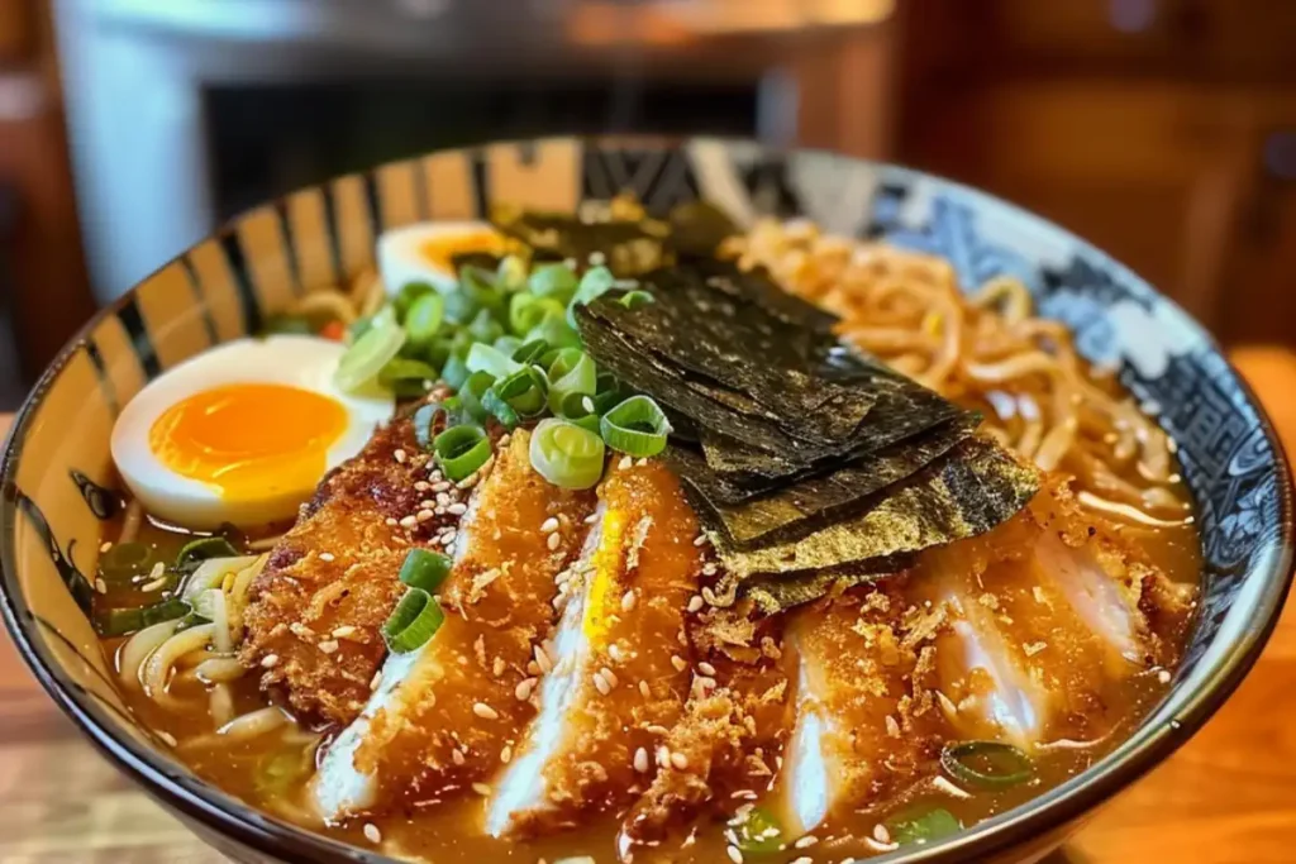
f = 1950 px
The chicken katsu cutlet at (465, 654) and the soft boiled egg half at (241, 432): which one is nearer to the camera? the chicken katsu cutlet
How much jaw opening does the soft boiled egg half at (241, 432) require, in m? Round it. approx. 0.04 meters
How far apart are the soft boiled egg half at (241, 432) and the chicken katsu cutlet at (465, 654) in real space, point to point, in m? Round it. approx. 0.09 meters
